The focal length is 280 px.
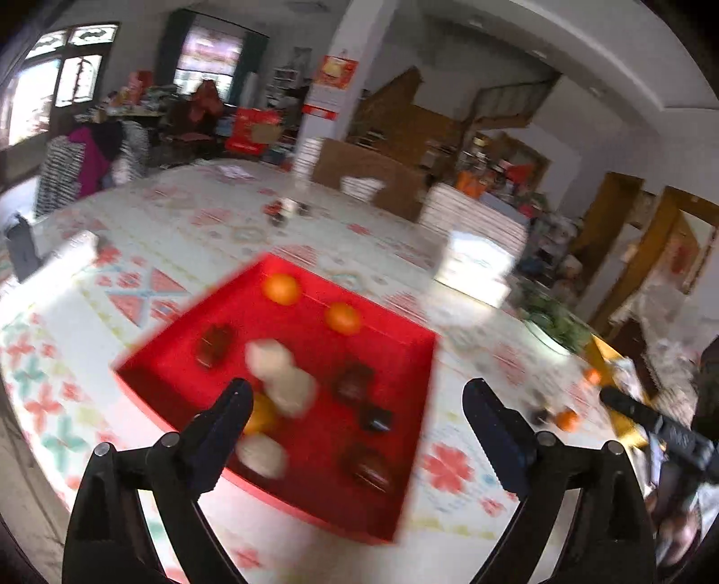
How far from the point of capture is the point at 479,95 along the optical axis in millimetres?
3382

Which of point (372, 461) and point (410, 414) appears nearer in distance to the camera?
point (372, 461)

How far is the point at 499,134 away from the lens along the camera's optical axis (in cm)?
355.5

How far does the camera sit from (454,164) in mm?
2619

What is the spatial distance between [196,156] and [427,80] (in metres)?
3.944

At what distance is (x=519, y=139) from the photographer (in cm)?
348.0

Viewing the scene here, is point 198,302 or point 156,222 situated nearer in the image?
point 198,302

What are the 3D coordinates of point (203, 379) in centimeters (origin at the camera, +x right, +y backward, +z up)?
(-13.3, -20.4, -6.6)

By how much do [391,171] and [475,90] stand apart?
441.4 centimetres

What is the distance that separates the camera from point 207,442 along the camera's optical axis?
0.067 m

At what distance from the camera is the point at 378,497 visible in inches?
6.85

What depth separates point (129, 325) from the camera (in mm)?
211

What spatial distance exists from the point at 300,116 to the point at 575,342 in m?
2.872

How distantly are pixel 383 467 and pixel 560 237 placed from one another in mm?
4276

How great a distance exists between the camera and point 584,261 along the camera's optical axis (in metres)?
2.743

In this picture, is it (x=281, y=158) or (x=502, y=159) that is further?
(x=502, y=159)

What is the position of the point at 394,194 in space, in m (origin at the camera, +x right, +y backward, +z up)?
(0.127, -0.925, 0.384)

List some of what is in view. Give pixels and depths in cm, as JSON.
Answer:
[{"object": "white tissue box", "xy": [477, 265], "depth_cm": 47.4}, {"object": "red tray", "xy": [418, 404], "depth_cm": 24.8}]
